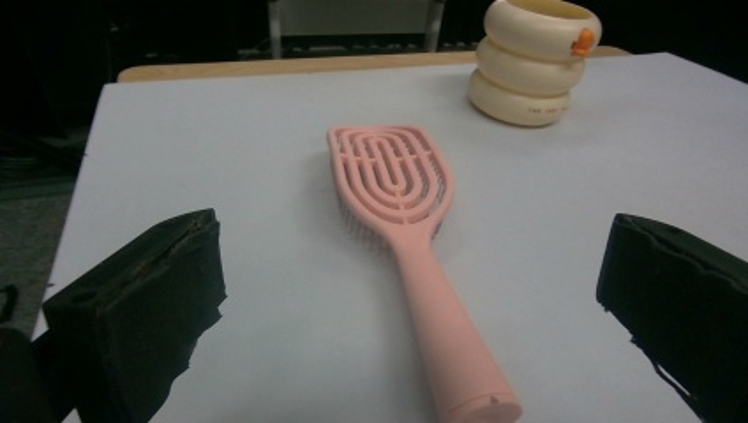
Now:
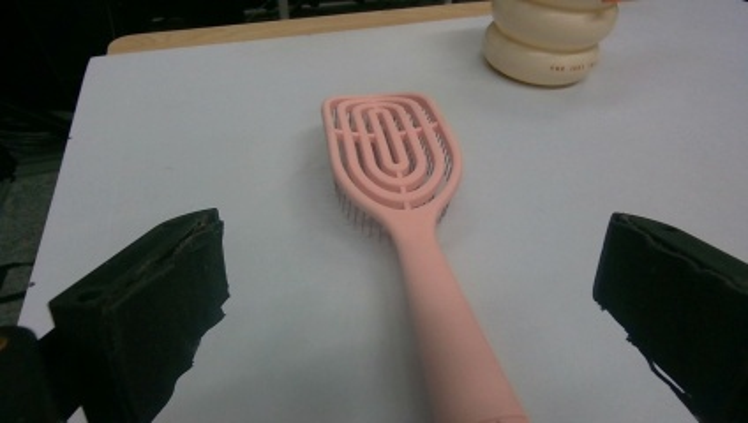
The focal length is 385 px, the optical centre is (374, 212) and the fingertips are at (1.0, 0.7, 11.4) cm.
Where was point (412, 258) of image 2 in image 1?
[411, 266]
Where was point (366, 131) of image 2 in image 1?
[367, 156]
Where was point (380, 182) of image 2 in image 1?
[381, 200]
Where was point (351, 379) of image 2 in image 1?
[354, 376]
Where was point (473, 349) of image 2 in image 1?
[470, 341]
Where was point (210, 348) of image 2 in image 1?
[211, 352]
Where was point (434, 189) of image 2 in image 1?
[430, 207]
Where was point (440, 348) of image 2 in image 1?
[439, 340]
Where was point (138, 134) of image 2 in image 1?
[150, 155]
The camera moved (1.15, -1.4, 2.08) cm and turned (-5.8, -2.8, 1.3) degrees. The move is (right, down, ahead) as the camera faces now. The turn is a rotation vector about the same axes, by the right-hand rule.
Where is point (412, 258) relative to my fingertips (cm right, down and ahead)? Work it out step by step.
Match in image 1: (411, 266)
Lens distortion: small
With the camera's turn undone = (411, 266) rotated by (5.8, 2.8, -1.3) degrees = (430, 226)
Disparity in y = 226 - 258 = -32 px
Pixels from centre = 226 - 212 = 14 px
Depth = (focal length * move down - pixels from centre * move ahead) / disparity = (385 * (-1.4) - 14 * 2.08) / (-32) = (-539 - 29.12) / (-32) = -568.12 / (-32) = 17.8 cm
Right of the camera = (x - centre x) * depth / focal length = (412 - 374) * 17.8 / 385 = 1.8 cm
Down from the camera = (y - centre y) * depth / focal length = (258 - 212) * 17.8 / 385 = 2.1 cm
From the fingertips = (right, down, depth) - fingertips = (1.8, 2.1, 17.8) - (1.0, 0.7, 11.4) = (0.8, 1.4, 6.4) cm
Would closing now pinch that exact spot? no
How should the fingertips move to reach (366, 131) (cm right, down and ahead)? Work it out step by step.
Match in image 1: (367, 156)
Lens distortion: small
With the camera's turn undone = (367, 156) rotated by (5.8, 2.8, -1.3) degrees = (384, 115)
Disparity in x = 384 - 366 = 18 px
Pixels from centre = 384 - 374 = 10 px
Depth = (focal length * move right - pixels from centre * move ahead) / disparity = (385 * 1.15 - 10 * 2.08) / 18 = (442.75 - 20.8) / 18 = 421.95 / 18 = 23.4 cm
Right of the camera = (x - centre x) * depth / focal length = (366 - 374) * 23.4 / 385 = -0.5 cm
Down from the camera = (y - centre y) * depth / focal length = (131 - 212) * 23.4 / 385 = -4.9 cm
From the fingertips = (right, down, depth) - fingertips = (-0.5, -4.9, 23.4) - (1.0, 0.7, 11.4) = (-1.5, -5.6, 12.0) cm
Would closing now pinch that exact spot? no
